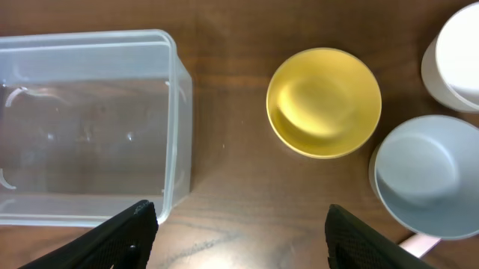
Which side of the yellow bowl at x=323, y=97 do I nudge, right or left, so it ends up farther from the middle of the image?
left
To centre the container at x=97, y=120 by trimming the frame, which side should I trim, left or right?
right
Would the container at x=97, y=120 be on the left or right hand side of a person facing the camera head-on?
right
